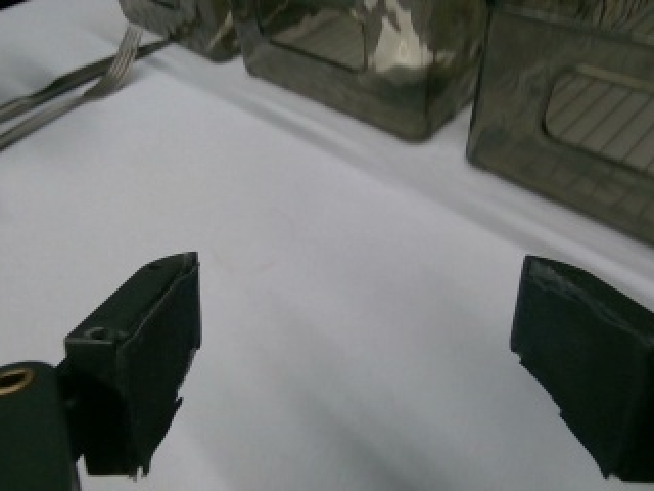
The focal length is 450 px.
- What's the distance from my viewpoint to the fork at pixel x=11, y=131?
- around 28.4 cm
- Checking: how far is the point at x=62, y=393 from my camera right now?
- around 6.0 cm
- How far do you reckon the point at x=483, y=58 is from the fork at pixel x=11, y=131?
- around 29.0 cm
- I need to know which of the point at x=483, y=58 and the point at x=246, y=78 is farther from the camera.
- the point at x=246, y=78
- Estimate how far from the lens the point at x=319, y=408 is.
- around 15.2 cm
